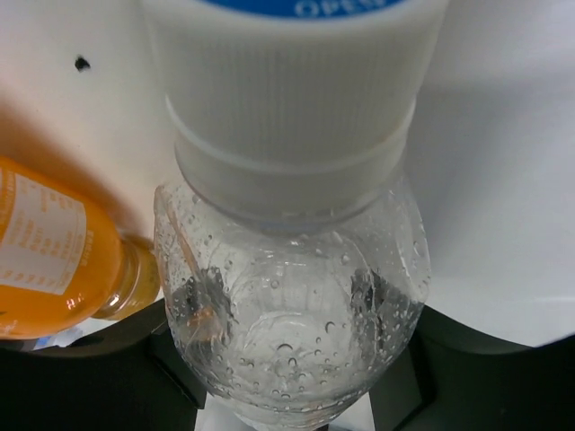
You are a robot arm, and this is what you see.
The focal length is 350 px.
Prompt: What depth would a depth sensor at the camera report for pixel (x=34, y=368) (millimetres)? No need to be exact. Answer in JSON.
Response: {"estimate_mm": 43}

Prompt: need distance pixel (x=154, y=312) to pixel (x=307, y=311)
Use millimetres. No need to be exact. Answer in JSON.
Response: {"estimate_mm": 43}

Prompt: Please compute the straight-line distance between pixel (x=235, y=96) and pixel (x=135, y=251). Use millimetres. No need to be exact. Answer in JSON.
Response: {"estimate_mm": 120}

Prompt: Figure out whether pixel (x=225, y=386) or pixel (x=135, y=251) is nearer the camera. Answer in JSON.
Response: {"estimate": "pixel (x=225, y=386)"}

Prompt: What distance separates pixel (x=154, y=312) from the camera (millimetres)? No need to be exact. Answer in JSON.
Response: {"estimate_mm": 93}

Prompt: Could you estimate how far pixel (x=462, y=88) is from the camera (millimetres)? No need to be exact. Answer in JSON.
Response: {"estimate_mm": 77}

